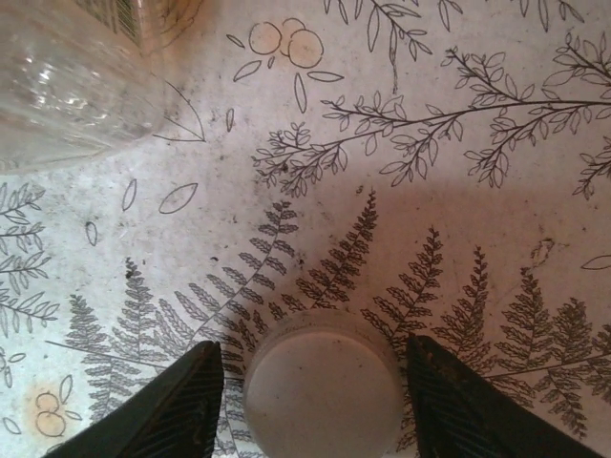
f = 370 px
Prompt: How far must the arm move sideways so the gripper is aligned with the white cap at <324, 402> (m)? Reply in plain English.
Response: The sideways correction needed to align the end effector with the white cap at <324, 402> is 0.002 m right.

